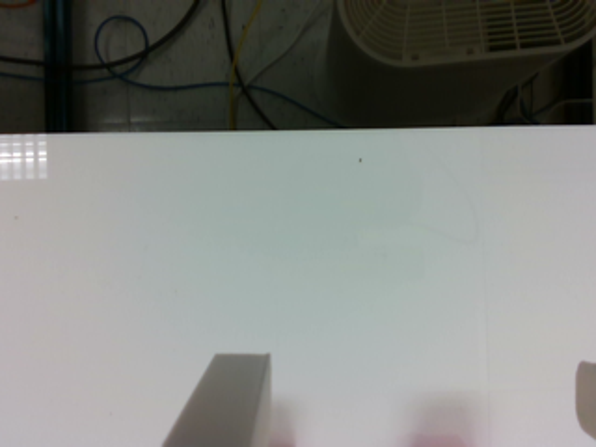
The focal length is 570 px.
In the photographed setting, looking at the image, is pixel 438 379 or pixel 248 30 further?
pixel 248 30

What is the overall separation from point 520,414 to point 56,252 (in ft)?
0.89

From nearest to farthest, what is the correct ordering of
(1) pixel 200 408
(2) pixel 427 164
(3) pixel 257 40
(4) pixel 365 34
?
(1) pixel 200 408 < (2) pixel 427 164 < (4) pixel 365 34 < (3) pixel 257 40

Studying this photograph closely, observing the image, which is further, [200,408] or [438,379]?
[438,379]

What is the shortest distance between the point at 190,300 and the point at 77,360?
71mm

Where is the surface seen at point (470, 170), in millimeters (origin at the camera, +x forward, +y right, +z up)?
(318, 95, 29)

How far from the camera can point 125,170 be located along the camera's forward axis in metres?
0.32

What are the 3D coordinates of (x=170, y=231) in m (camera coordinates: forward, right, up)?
(0.318, -0.072, -0.005)

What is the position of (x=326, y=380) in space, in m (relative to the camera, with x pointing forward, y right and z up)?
(0.319, 0.015, -0.089)

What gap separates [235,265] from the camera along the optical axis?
318 mm

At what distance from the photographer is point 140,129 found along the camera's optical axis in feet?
4.21

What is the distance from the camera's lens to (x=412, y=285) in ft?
1.04

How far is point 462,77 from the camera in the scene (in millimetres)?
897

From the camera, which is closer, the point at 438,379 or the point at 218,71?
the point at 438,379

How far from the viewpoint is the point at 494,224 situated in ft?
1.04

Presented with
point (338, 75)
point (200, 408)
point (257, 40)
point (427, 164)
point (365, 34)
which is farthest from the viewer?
point (257, 40)

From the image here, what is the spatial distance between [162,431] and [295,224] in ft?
0.45

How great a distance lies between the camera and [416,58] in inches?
32.46

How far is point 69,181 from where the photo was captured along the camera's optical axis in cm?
31.8

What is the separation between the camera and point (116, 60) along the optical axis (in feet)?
4.20

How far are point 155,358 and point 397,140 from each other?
0.18 meters

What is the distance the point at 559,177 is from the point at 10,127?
125.9cm

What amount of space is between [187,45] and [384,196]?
1.07 m
